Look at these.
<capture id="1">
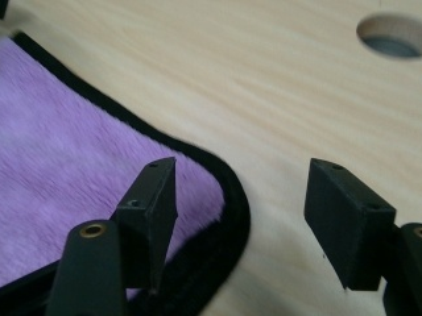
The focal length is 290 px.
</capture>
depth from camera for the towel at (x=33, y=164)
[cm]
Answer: 13.5
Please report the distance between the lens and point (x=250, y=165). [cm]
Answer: 14.1
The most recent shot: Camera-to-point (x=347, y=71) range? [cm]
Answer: 17.1
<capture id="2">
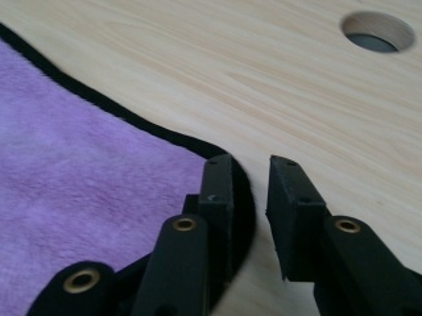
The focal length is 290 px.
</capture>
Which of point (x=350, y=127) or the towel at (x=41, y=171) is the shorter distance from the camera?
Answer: towel at (x=41, y=171)
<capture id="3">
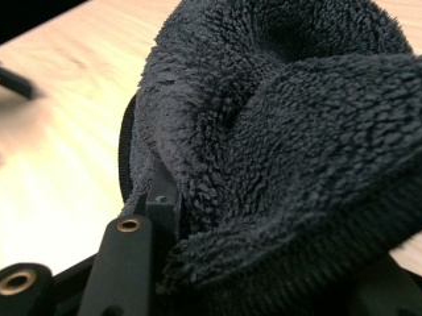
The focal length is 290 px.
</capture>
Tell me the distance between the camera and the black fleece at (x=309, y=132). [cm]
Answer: 6.7
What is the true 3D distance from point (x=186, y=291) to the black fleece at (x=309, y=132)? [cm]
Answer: 4.7
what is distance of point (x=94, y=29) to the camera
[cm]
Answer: 41.6
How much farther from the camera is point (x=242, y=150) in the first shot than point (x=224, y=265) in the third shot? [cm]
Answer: 8.1
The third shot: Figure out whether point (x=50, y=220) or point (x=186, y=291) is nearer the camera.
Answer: point (x=186, y=291)
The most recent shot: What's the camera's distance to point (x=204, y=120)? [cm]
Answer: 8.5
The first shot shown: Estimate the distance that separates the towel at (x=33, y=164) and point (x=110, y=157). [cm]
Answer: 3.6
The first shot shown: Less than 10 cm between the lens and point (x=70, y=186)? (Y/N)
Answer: N.
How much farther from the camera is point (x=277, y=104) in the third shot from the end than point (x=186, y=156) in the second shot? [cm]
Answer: 3.7
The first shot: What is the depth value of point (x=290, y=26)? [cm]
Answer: 19.8
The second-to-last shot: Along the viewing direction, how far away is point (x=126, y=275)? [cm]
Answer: 6.0
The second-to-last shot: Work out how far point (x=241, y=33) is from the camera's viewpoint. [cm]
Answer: 19.4
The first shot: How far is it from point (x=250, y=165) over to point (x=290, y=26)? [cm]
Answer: 11.6
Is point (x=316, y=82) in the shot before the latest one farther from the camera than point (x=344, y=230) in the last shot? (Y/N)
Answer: Y.
